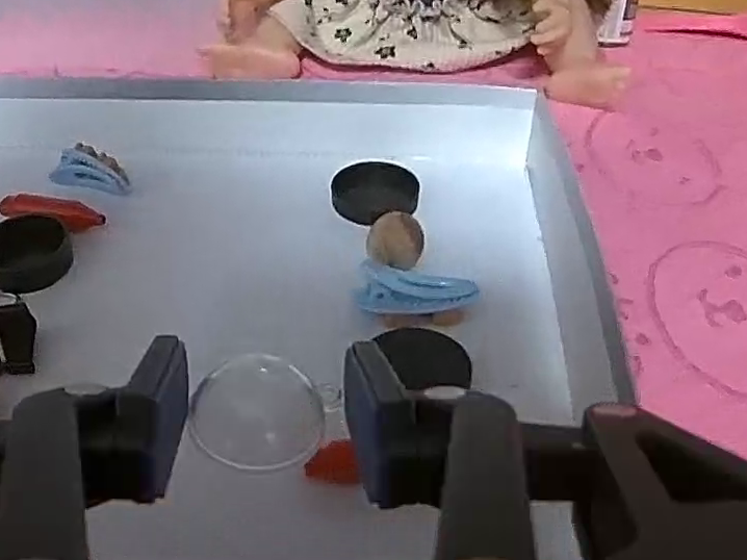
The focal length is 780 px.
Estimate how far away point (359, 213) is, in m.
0.281
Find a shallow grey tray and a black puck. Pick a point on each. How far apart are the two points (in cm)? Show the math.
Shallow grey tray: at (229, 252), depth ≈ 27.1 cm
Black puck: at (367, 191), depth ≈ 28.8 cm
Gap in the image plane ≈ 5.5 cm
Depth gap = 28.8 - 27.1 = 1.7 cm
Distance = √(gap in the image plane² + depth gap²) = √(5.5² + 1.7²) = 5.8 cm
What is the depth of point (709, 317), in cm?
22.5
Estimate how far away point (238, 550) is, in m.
0.172
